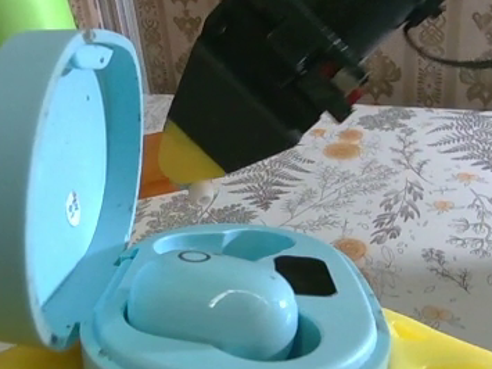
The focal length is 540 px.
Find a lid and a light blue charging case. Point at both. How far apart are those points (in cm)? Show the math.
Lid: at (38, 143), depth ≈ 5.3 cm
Light blue charging case: at (17, 279), depth ≈ 5.3 cm
Gap across the image ≈ 1.4 cm
Depth gap = 5.3 - 5.3 = 0.0 cm
Straight-line distance = sqrt(gap across the image^2 + depth gap^2) = sqrt(1.4^2 + 0.0^2) = 1.4 cm
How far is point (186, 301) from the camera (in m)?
0.063
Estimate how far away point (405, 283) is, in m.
0.397
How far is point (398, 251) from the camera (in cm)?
43.0
